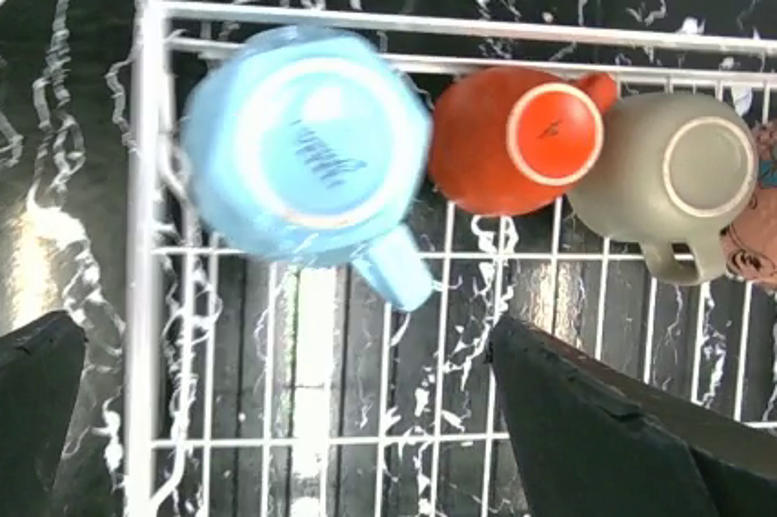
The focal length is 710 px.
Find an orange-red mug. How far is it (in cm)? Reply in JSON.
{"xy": [517, 131], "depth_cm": 26.1}
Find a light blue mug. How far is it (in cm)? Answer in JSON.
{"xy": [306, 131], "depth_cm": 19.5}
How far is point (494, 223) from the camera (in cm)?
36.8
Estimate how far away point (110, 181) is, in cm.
33.7
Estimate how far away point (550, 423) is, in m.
0.12
